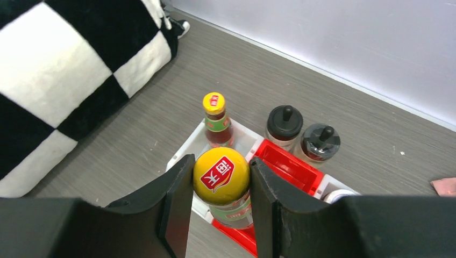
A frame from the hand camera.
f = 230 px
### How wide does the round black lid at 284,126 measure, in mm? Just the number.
60

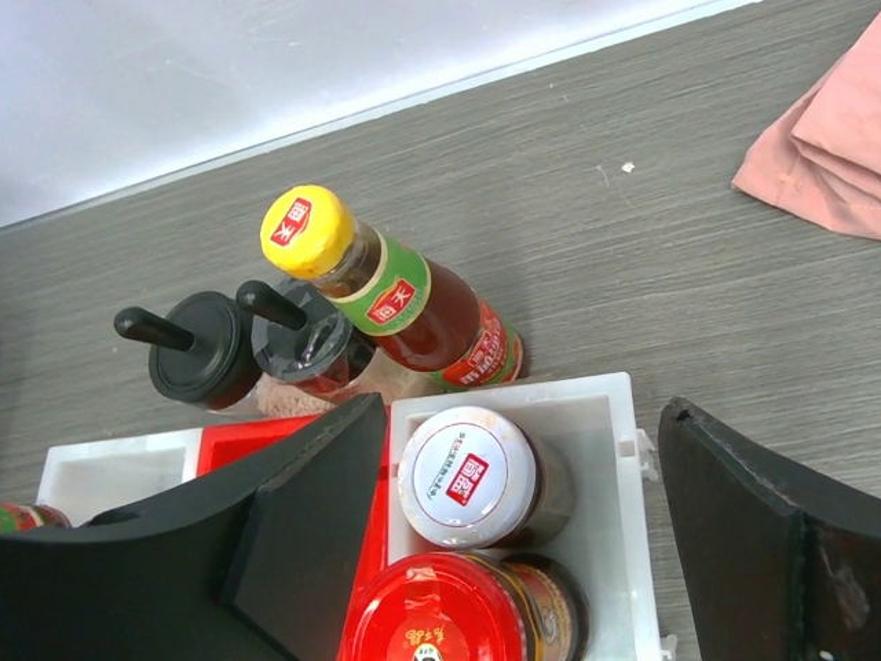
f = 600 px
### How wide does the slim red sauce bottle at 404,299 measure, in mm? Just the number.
40

